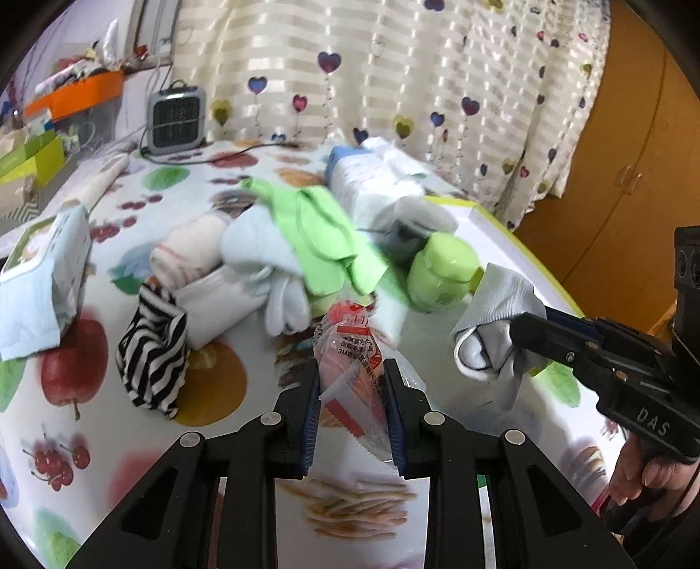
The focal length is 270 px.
[request] The green cloth at [323, 245] to the spot at [552, 314], how far? No need to be exact.
[reply] 15cm
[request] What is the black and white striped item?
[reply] A piece of bunched-up fabric
[request] is the spot at [199, 89] more distant from the lens than the spot at [558, 385]
Yes or no?
[reply] yes
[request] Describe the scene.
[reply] Black robotic grippers reach over a table with a fruit-patterned cover, where cloths, a green-lidded jar and a plastic wrapper are scattered. One gripper holds a grey cloth, and a person's hand is visible at the right. A curtain with colourful hearts and a wooden cupboard are in the background.
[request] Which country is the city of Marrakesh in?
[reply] Morocco
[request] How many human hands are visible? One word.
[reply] One
[request] depth of the heart-patterned curtain at [393, 87] relative to the green cloth at [323, 245], how much more
No need to be exact.
[reply] 40cm
